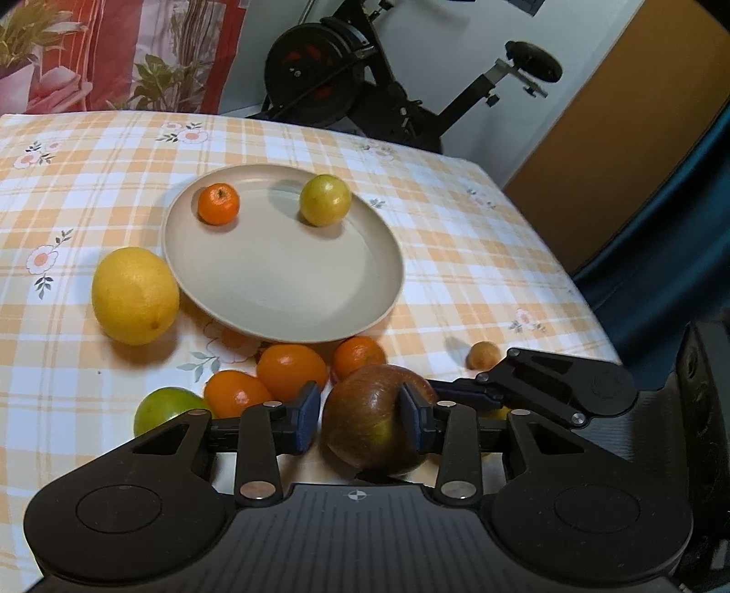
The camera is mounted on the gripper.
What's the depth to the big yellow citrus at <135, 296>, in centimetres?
15.5 centimetres.
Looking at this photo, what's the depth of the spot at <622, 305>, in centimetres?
57.0 centimetres.
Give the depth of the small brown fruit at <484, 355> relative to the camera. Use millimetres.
270 millimetres.
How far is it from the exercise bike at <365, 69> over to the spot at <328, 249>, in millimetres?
1182 millimetres.
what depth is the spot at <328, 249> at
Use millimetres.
295 millimetres.
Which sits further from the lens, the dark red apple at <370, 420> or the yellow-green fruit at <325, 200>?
The yellow-green fruit.
